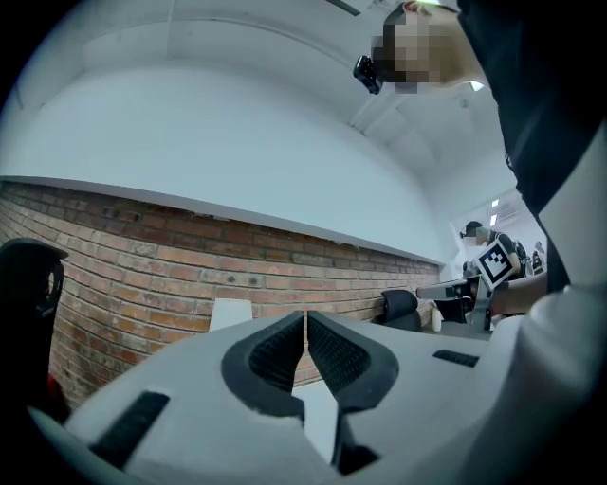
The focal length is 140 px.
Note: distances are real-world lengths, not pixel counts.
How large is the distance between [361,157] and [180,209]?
1.277 metres

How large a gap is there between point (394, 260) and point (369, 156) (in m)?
0.968

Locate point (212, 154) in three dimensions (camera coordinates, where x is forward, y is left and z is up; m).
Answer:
(0.453, 0.363, 0.343)

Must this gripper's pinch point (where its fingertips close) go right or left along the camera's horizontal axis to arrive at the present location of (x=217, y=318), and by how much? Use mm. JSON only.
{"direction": "left", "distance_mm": 251}

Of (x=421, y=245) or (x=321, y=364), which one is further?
(x=421, y=245)

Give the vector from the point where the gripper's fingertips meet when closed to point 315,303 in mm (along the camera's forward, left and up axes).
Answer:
(524, -38, -236)

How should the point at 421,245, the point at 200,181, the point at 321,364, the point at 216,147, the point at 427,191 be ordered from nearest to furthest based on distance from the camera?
the point at 321,364, the point at 200,181, the point at 216,147, the point at 421,245, the point at 427,191

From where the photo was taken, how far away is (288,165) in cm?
62.2

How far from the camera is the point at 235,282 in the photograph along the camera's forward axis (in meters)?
0.501

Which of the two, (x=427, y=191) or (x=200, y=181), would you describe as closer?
(x=200, y=181)

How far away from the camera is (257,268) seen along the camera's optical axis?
0.558m

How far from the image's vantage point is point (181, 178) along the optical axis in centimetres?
37.5

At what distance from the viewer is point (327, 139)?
88.5cm

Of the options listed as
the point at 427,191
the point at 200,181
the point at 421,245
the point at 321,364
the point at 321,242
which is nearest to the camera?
the point at 321,364

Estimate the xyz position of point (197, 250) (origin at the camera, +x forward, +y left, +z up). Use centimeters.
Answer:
(46.5, 40.6, -3.3)

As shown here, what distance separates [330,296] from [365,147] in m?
1.403

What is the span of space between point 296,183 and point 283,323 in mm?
609

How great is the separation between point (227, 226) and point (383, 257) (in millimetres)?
1043

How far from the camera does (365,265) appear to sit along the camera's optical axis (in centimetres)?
87.7

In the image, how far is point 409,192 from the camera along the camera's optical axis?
1426mm

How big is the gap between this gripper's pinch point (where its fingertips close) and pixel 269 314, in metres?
0.501

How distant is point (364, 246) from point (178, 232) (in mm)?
927

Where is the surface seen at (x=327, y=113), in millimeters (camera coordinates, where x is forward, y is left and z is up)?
(1101, -216, 1252)

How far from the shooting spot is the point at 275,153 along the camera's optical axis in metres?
0.606

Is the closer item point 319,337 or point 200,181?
point 319,337

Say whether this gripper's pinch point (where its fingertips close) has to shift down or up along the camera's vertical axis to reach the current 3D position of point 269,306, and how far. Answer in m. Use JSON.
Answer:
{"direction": "down", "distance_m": 0.207}

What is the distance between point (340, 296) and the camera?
0.716m
